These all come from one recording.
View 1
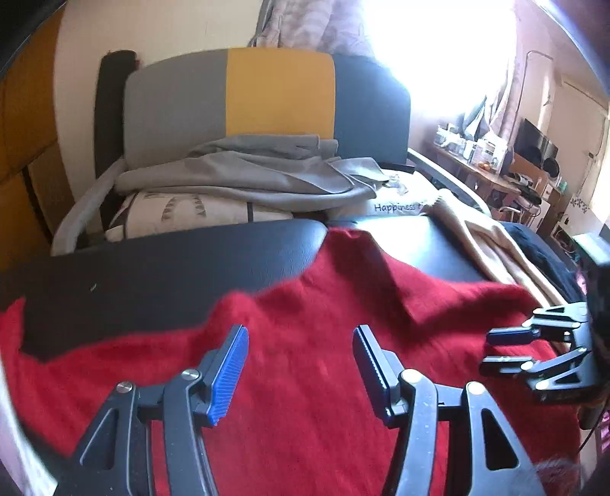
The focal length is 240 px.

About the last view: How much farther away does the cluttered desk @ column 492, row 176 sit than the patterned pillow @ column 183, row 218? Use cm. roughly 42.2 centimeters
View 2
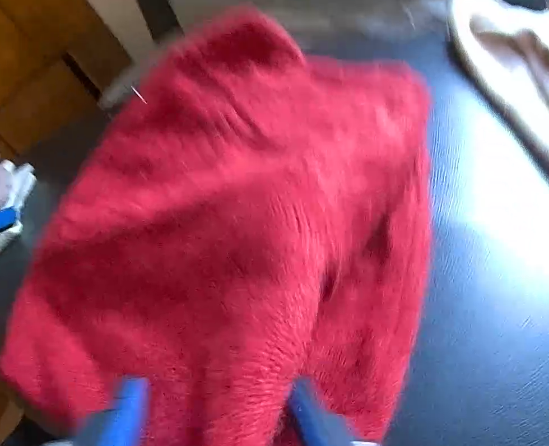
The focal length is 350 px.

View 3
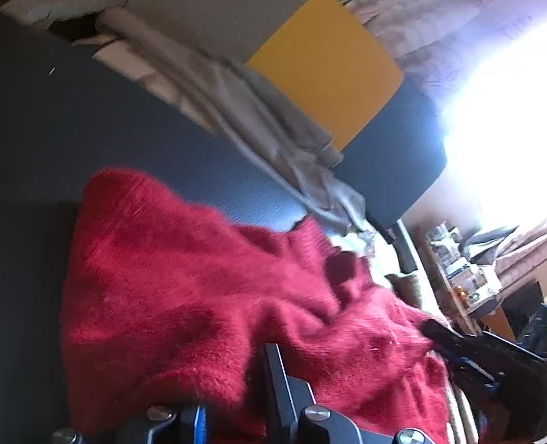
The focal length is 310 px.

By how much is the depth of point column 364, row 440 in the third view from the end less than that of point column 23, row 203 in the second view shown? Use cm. 31.6 centimeters
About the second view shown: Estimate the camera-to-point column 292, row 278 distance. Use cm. roughly 11.0 centimeters
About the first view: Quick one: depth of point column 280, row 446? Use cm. roughly 12.8 centimeters
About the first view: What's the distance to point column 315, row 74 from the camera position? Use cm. roughly 63.1 centimeters
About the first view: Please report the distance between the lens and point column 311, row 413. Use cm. roughly 15.1 centimeters
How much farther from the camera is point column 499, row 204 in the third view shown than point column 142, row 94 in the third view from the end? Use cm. 89.6 centimeters
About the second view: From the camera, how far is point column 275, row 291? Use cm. roughly 10.9 centimeters
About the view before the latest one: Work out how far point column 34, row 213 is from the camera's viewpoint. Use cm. roughly 39.0 centimeters
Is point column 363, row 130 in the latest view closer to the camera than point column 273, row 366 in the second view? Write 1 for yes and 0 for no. 0
